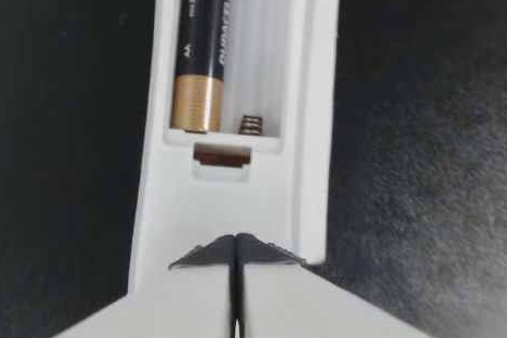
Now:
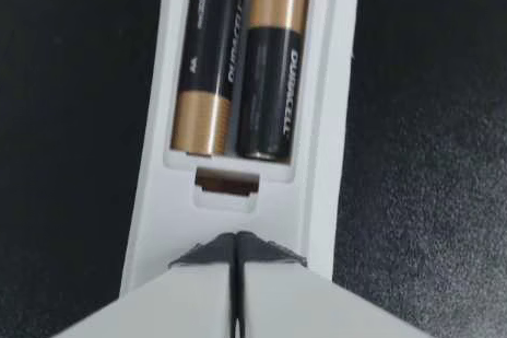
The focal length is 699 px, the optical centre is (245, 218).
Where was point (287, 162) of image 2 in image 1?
[277, 135]
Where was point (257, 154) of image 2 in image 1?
[248, 129]
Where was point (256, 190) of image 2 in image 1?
[248, 162]
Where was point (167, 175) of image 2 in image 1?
[168, 152]
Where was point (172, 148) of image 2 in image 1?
[171, 126]
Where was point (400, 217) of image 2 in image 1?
[386, 182]
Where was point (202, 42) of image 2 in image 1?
[195, 29]
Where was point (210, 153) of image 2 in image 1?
[206, 130]
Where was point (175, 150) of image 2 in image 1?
[174, 128]
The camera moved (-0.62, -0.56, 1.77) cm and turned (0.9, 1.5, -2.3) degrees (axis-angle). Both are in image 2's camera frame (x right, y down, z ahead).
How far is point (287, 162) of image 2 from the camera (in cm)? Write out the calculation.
In image 1: (277, 135)
Lens distortion: small
With the camera's turn undone = (277, 135) rotated by (-0.9, -1.5, 2.3) degrees = (262, 147)
Parallax in x = 262 - 287 = -25 px
Pixels from centre = 262 - 245 = 17 px
Depth = (focal length * move right - pixels from centre * move ahead) / parallax = (699 * (-0.62) - 17 * 1.77) / (-25) = (-433.38 - 30.09) / (-25) = -463.47 / (-25) = 18.5 cm
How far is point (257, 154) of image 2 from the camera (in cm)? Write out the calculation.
In image 1: (248, 129)
Lens distortion: small
With the camera's turn undone = (248, 129) rotated by (-0.9, -1.5, 2.3) degrees = (233, 140)
Parallax in x = 233 - 257 = -24 px
Pixels from centre = 233 - 245 = -12 px
Depth = (focal length * move right - pixels from centre * move ahead) / parallax = (699 * (-0.62) - (-12) * 1.77) / (-24) = (-433.38 - (-21.24)) / (-24) = -412.14 / (-24) = 17.2 cm
